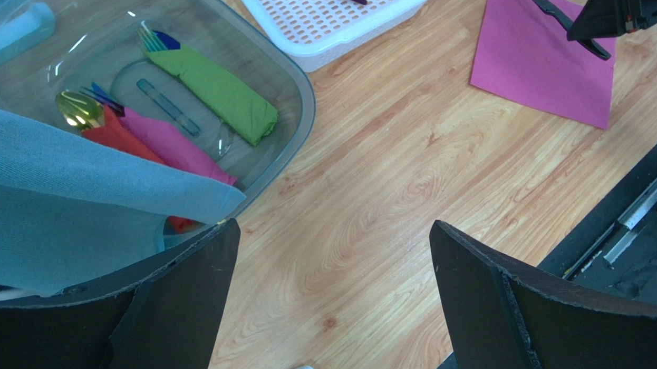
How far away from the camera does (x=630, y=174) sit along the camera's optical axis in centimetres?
45.0

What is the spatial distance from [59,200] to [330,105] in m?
0.333

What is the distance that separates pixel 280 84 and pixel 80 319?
43.1 centimetres

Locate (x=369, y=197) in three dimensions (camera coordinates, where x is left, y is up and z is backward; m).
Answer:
(-0.052, -0.016, -0.426)

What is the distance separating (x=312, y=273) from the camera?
400mm

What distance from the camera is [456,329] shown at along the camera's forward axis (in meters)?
0.116

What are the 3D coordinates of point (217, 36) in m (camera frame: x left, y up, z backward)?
(0.153, 0.204, -0.474)

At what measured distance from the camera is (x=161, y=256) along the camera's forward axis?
101 millimetres

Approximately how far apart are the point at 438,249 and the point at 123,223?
222 millimetres

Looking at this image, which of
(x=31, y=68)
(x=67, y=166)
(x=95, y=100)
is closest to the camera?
(x=67, y=166)

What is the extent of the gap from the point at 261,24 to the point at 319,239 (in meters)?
0.245

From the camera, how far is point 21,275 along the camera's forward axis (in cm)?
16.9

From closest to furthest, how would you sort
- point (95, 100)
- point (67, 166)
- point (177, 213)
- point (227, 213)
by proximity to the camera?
point (67, 166), point (177, 213), point (227, 213), point (95, 100)

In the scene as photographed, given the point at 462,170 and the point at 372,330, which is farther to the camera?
the point at 462,170

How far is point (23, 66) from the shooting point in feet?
1.473

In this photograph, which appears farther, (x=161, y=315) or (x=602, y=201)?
(x=602, y=201)

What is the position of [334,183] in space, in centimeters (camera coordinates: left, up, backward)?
(-0.8, 0.1, -42.9)

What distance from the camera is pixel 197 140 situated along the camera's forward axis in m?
0.429

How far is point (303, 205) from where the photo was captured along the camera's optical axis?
0.421m

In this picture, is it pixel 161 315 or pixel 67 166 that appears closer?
pixel 161 315

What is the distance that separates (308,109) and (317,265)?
17.9 centimetres

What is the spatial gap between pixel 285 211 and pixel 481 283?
335 millimetres

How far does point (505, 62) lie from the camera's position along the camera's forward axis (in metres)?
0.482
